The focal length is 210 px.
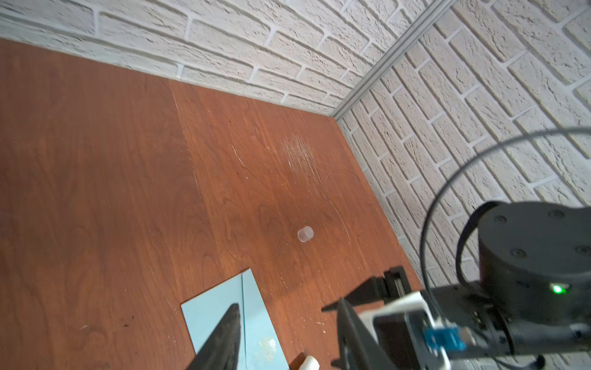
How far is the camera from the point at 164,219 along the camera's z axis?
314 millimetres

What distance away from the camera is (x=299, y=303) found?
381 millimetres

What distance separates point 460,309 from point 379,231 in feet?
1.589

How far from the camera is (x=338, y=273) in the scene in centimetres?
46.9

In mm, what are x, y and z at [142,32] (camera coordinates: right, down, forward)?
(-271, -275, 383)

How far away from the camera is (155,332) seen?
0.253m

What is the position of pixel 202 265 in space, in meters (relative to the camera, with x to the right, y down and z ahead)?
(-0.133, 0.103, 0.316)

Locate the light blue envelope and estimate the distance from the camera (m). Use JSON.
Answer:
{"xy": [255, 317], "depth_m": 0.323}

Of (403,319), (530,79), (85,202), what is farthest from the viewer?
(530,79)

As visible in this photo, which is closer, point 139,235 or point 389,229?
point 139,235

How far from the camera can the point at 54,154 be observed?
274 millimetres

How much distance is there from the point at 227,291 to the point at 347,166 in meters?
0.542

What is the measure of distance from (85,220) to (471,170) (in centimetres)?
83.1

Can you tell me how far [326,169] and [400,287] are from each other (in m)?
0.447

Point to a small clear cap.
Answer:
[305,233]

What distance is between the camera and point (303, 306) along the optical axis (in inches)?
15.05

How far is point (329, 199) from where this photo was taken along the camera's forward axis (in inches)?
22.48

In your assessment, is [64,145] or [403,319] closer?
[403,319]

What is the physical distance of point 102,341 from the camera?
22.4 cm
